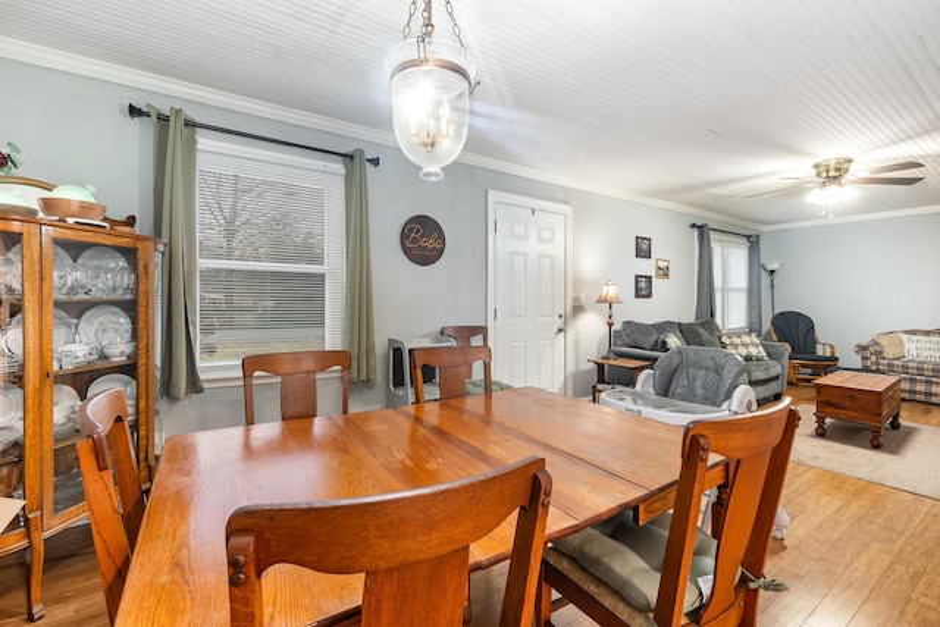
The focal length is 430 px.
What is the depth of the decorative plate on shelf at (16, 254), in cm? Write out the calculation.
Endpoints: (8, 254), (71, 257)
Real size ≈ 29.1 cm
Size in pixels = sqrt((71 - 8)^2 + (257 - 254)^2) = 63 px
Distance from the camera = focal length * real size / size in pixels = 430 * 29.1 / 63 = 198.6 cm
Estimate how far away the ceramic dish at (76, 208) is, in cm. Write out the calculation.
Endpoints: (39, 206), (106, 212)
Real size ≈ 29.8 cm
Size in pixels = sqrt((106 - 39)^2 + (212 - 206)^2) = 67 px
Distance from the camera = focal length * real size / size in pixels = 430 * 29.8 / 67 = 191.3 cm
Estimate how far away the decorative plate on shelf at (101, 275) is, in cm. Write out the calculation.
Endpoints: (75, 275), (134, 275)
Real size ≈ 29.5 cm
Size in pixels = 134 - 75 = 59 px
Distance from the camera = focal length * real size / size in pixels = 430 * 29.5 / 59 = 215.0 cm
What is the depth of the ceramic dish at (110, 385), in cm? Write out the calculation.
Endpoints: (86, 395), (136, 395)
Real size ≈ 25.9 cm
Size in pixels = 136 - 86 = 50 px
Distance from the camera = focal length * real size / size in pixels = 430 * 25.9 / 50 = 222.7 cm
